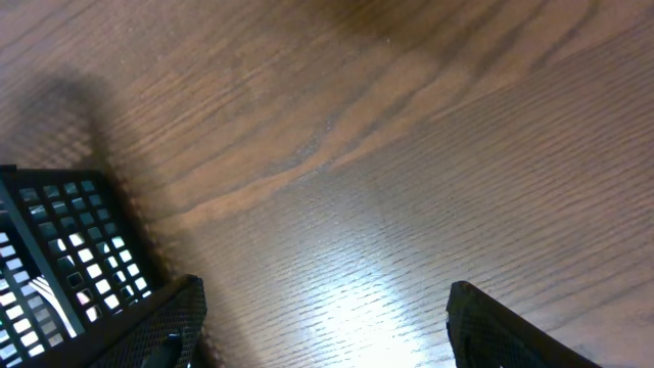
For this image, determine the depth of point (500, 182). About 0.218 m.
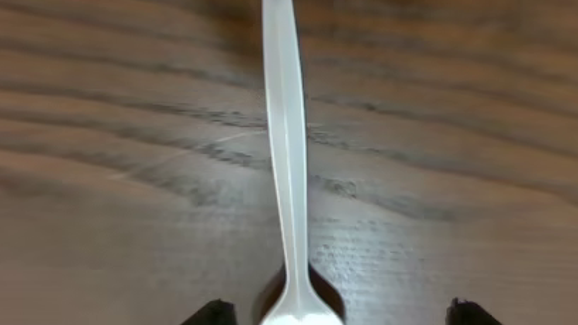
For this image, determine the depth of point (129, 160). About 0.156 m.
